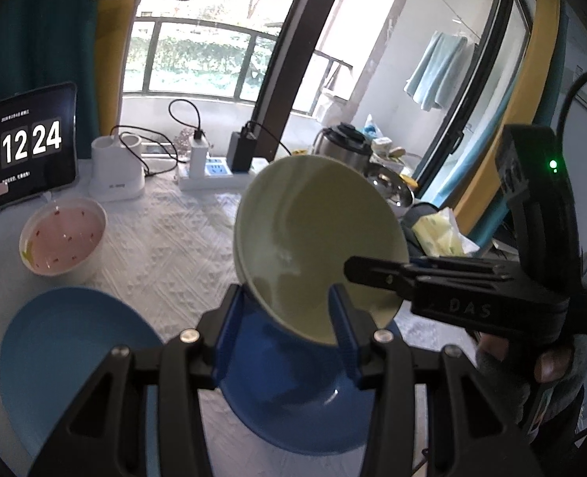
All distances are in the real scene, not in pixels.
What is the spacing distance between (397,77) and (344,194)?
2503mm

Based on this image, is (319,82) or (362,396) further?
(319,82)

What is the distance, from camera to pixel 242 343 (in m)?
0.22

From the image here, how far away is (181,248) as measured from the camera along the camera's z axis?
29.2cm

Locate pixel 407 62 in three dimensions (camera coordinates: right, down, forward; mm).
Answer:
(1147, -1713, 1721)

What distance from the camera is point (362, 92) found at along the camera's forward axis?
195.9cm

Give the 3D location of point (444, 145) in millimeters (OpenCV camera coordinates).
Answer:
(691, -414, 883)

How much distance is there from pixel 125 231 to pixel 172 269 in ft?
0.31

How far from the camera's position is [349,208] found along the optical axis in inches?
6.95

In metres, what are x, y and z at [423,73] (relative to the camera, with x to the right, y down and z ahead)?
(1.042, -1.280, 1.362)

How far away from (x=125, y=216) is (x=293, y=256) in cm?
26.7

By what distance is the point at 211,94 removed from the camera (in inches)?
56.43

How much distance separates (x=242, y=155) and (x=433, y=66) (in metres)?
1.83

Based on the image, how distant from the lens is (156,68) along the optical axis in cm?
111.9

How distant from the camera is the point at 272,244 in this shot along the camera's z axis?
0.568 feet

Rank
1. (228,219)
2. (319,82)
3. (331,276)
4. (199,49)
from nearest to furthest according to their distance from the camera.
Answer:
(331,276), (228,219), (199,49), (319,82)

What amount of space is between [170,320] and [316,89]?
232.2 centimetres

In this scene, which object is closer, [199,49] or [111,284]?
[111,284]

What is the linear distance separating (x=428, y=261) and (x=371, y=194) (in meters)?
0.07

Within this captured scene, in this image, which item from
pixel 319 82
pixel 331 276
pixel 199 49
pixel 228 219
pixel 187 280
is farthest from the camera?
pixel 319 82

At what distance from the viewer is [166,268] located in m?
0.26

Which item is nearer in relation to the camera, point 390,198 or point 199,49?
point 390,198

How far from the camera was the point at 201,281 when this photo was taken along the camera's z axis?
0.885ft
